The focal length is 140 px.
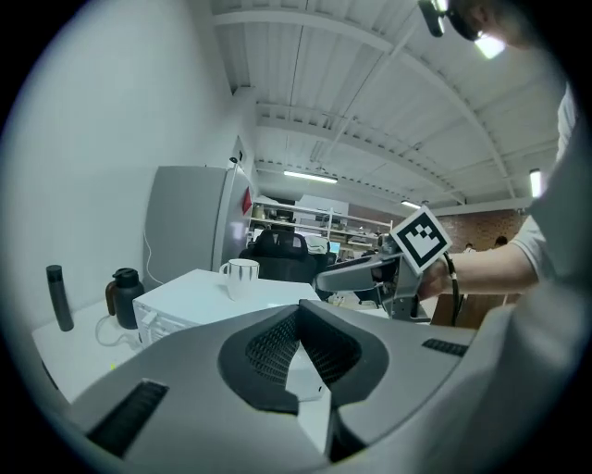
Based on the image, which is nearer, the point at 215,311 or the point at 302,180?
the point at 215,311

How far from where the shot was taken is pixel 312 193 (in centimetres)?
387.5

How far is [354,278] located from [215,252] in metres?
0.673

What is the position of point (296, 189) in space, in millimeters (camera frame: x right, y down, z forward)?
(-31, -1272, 3860)

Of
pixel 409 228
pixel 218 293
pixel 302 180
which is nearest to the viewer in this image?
pixel 409 228

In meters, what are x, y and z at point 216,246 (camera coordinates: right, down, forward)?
(-0.401, 0.063, 0.637)

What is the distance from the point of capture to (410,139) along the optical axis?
5.170 ft

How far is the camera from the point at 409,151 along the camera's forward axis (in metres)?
1.855

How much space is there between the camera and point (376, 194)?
12.434 feet

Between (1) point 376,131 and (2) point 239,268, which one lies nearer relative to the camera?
(2) point 239,268

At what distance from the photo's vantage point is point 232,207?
70.0 cm

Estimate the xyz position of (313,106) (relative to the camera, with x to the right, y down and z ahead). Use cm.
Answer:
(20.8, -171.4, 147.5)

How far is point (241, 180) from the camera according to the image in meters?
0.760

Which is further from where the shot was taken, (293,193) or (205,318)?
(293,193)

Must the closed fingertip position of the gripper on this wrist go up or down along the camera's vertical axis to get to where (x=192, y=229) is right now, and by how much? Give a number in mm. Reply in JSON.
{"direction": "up", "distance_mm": 79}

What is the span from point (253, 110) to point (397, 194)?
4.494 meters

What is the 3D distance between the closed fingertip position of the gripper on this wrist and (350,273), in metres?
0.081

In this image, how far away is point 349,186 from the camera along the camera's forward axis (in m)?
3.646

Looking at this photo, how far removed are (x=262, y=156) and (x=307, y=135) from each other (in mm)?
1585

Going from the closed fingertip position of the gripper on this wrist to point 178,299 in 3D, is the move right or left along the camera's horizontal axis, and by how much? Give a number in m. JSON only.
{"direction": "left", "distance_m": 0.270}

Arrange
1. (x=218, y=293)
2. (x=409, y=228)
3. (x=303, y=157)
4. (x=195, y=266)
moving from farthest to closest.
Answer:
(x=303, y=157) → (x=195, y=266) → (x=218, y=293) → (x=409, y=228)

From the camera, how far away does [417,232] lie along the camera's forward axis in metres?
0.141

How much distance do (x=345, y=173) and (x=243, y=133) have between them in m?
2.713

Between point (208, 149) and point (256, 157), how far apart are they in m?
2.290

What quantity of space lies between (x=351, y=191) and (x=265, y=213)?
2.651 metres

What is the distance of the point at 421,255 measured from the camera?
134 mm

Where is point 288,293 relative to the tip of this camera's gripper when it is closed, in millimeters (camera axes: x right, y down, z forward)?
(-37, 131, 299)
